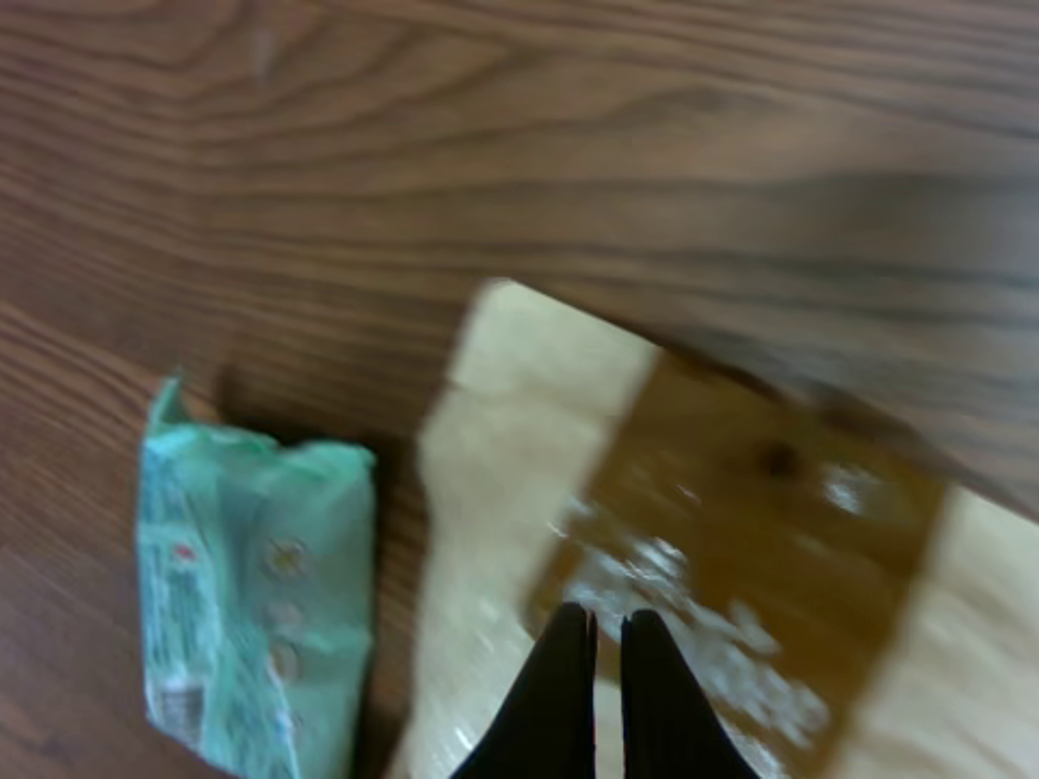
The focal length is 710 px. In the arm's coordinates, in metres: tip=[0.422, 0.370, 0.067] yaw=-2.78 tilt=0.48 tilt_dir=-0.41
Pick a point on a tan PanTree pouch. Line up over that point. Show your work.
Tan PanTree pouch: at (914, 639)
Spot straight below the gripper: (734, 513)
Offset right in the image ≈ 0.039 m
Offset up in the image ≈ -0.023 m
Image right, in the arm's axes = (cos(yaw), sin(yaw)) = (cos(-2.78), sin(-2.78)) = (-0.935, -0.354)
Image up, in the arm's axes = (-sin(yaw), cos(yaw)) = (0.354, -0.935)
Move = offset right * image right + offset up * image up = 0.039 * (-0.935, -0.354) + (-0.023) * (0.354, -0.935) = (-0.045, 0.008) m
Goal = tip + move = (0.422, 0.370) + (-0.045, 0.008) = (0.377, 0.378) m
Distance to move = sqrt((-0.045)^2 + 0.008^2) = 0.046 m
Already lined up (within 0.02 m)? 0.046 >= 0.02, so no
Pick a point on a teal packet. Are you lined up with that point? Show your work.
Teal packet: at (254, 507)
Spot straight below the gripper: (734, 513)
Offset right in the image ≈ -0.117 m
Offset up in the image ≈ -0.004 m
Image right, in the arm's axes = (cos(yaw), sin(yaw)) = (cos(-2.78), sin(-2.78)) = (-0.935, -0.354)
Image up, in the arm's axes = (-sin(yaw), cos(yaw)) = (0.354, -0.935)
Move = offset right * image right + offset up * image up = -0.117 * (-0.935, -0.354) + (-0.004) * (0.354, -0.935) = (0.108, 0.045) m
Goal = tip + move = (0.422, 0.370) + (0.108, 0.045) = (0.530, 0.415) m
Distance to move = sqrt(0.108^2 + 0.045^2) = 0.117 m
Lined up (within 0.02 m)? 0.117 >= 0.02, so no
